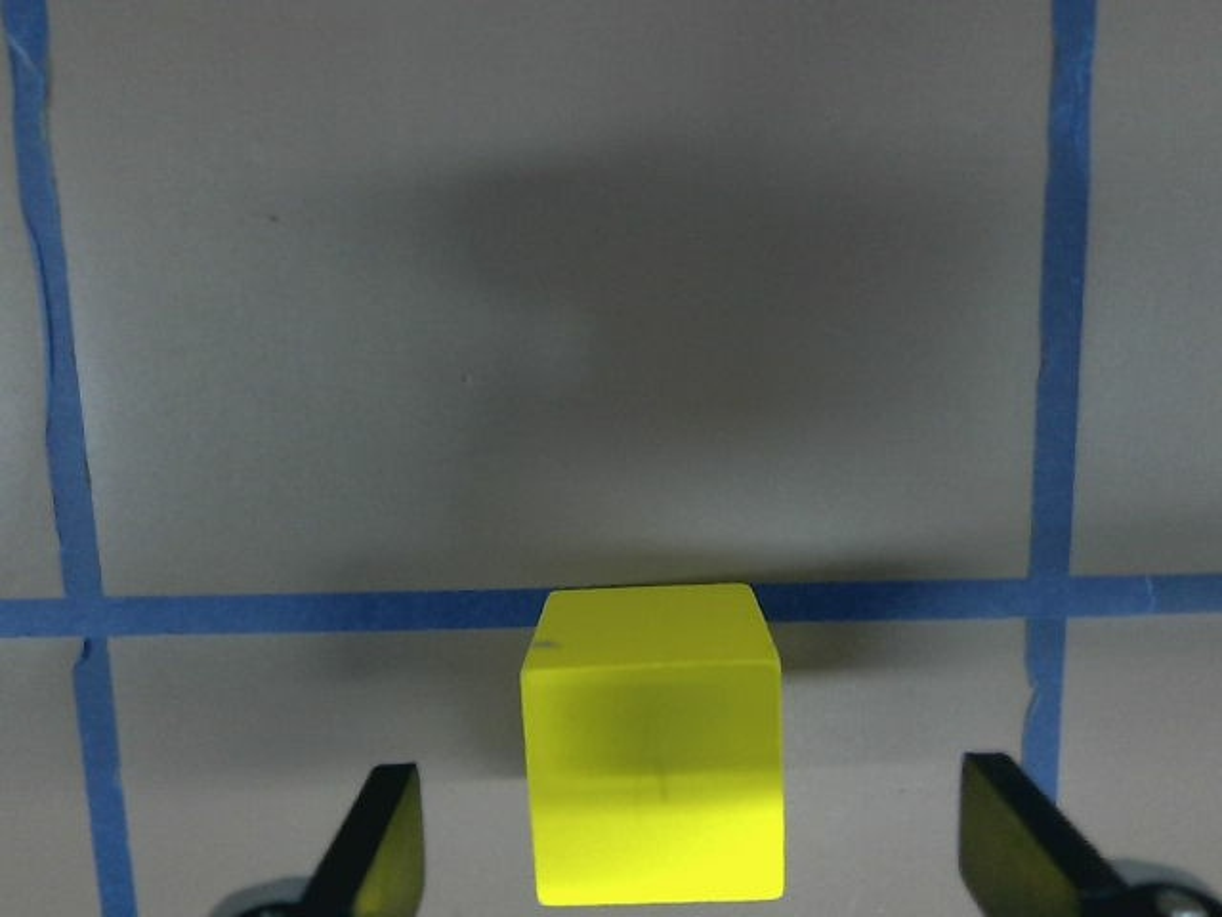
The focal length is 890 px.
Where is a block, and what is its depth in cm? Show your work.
Pixel: (652, 686)
Edge pixels: (525, 748), (781, 741)
Span in pixels = sqrt((781 - 525)^2 + (748 - 741)^2) = 256 px
True span ≈ 4.9 cm
Depth = focal length * true span / span in pixels = 890 * 4.9 / 256 = 17.0 cm
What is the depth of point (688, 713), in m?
0.168
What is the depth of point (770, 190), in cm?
20.0
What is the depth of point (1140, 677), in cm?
21.5
